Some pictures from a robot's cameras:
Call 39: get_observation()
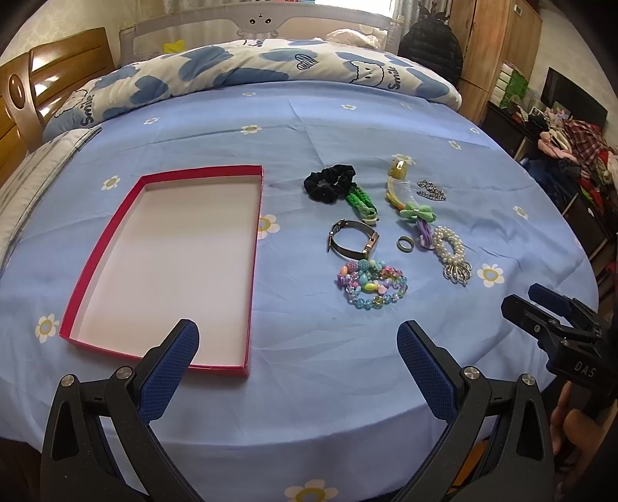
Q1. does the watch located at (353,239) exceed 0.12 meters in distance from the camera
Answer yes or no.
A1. yes

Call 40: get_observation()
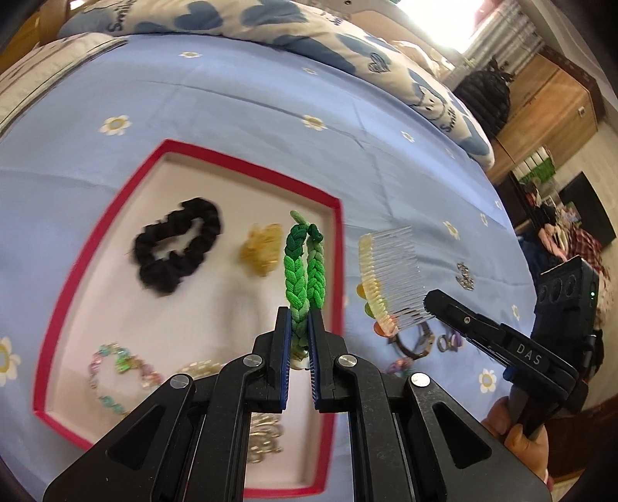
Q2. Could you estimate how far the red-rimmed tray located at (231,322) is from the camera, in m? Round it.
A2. The camera is 0.18 meters from the red-rimmed tray located at (231,322).

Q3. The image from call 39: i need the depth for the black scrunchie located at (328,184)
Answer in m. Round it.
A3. The depth is 0.34 meters.

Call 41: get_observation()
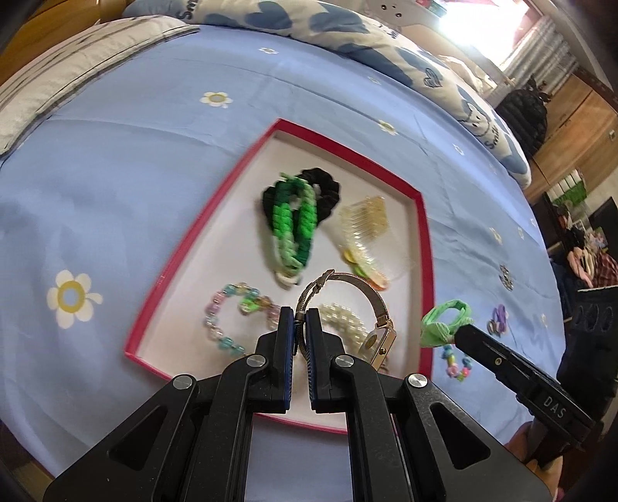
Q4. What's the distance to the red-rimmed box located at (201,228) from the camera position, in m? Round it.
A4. 0.17 meters.

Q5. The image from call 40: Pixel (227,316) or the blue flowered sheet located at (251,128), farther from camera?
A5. The blue flowered sheet located at (251,128) is the farther one.

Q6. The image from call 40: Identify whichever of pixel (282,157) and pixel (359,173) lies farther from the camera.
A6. Pixel (359,173), it's more distant.

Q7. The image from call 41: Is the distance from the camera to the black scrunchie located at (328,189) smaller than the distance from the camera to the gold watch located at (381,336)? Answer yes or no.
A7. no

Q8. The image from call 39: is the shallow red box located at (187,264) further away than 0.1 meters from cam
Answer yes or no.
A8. yes

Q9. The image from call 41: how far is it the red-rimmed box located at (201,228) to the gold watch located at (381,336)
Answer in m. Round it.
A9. Around 0.14 meters, point to point.

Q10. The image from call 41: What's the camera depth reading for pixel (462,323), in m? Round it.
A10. Around 0.14 meters.

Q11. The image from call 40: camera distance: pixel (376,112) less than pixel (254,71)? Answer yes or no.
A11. no

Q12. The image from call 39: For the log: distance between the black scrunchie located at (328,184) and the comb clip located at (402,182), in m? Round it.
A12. I'd say 0.14 meters.

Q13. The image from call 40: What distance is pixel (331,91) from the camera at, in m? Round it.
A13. It's 0.49 meters away.

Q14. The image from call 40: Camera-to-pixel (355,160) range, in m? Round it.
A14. Approximately 0.36 meters.

